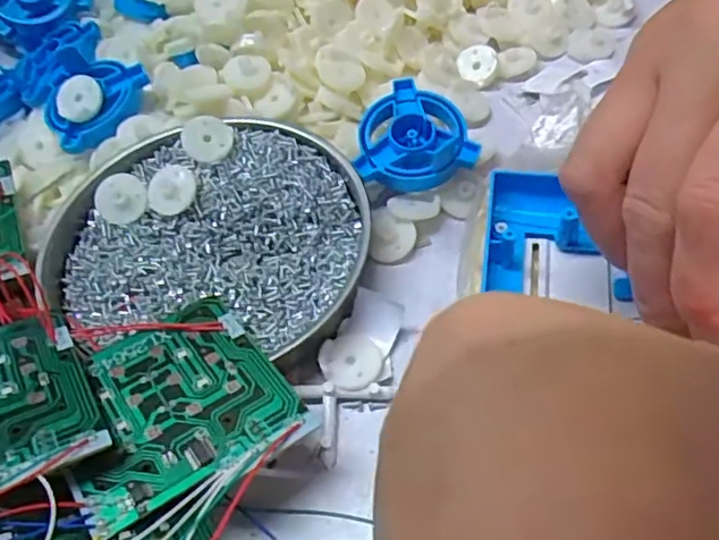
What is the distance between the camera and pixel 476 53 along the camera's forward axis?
338 mm

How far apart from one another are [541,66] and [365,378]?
198 mm

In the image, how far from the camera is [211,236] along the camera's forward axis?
0.287m

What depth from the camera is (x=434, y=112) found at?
0.980ft

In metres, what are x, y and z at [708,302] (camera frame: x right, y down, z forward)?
(0.084, 0.008, 0.156)

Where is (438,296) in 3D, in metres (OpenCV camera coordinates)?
(0.032, 0.011, 0.267)

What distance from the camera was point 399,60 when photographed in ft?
1.099

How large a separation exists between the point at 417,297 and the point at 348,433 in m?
0.063

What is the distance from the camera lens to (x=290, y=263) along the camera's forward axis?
0.281 m

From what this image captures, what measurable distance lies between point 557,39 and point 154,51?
0.215 m

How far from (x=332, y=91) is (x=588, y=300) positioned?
162 mm

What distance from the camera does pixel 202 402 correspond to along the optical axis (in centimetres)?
21.7

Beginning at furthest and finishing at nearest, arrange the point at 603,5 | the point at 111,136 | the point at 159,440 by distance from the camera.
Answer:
the point at 603,5
the point at 111,136
the point at 159,440

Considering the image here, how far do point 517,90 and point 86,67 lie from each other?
0.221 m

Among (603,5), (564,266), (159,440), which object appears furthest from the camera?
(603,5)

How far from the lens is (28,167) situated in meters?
0.338

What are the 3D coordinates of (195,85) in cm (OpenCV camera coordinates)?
(-8.2, -9.2, 32.4)

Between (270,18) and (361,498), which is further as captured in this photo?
(270,18)

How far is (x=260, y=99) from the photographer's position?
31.9cm

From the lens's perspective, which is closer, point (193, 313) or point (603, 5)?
point (193, 313)

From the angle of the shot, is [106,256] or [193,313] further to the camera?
[106,256]

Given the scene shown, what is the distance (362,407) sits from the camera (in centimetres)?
24.3

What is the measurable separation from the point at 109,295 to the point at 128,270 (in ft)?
0.044
